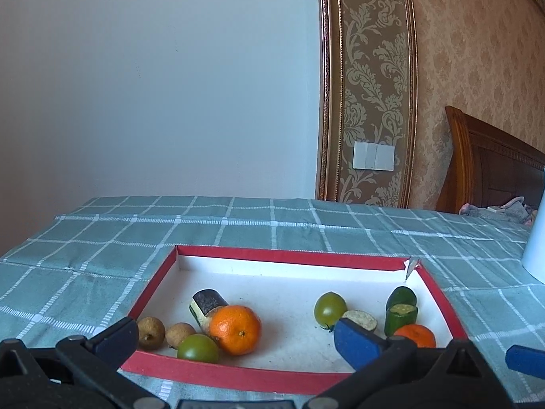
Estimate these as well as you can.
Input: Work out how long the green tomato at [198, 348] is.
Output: Best guess, 3.3 cm.
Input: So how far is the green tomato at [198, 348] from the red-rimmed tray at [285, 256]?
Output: It comes to 18.5 cm.
